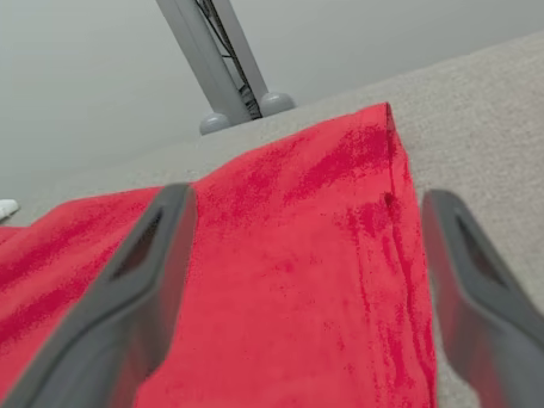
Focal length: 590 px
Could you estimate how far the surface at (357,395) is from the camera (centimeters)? 17.4 centimeters.
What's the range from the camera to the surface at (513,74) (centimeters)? 30.0 centimeters.
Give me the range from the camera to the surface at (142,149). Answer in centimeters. 71.9 centimeters.
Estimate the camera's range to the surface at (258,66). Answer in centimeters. 66.0 centimeters.
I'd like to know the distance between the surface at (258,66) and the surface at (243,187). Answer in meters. 0.418 meters.
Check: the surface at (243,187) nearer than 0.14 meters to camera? No.
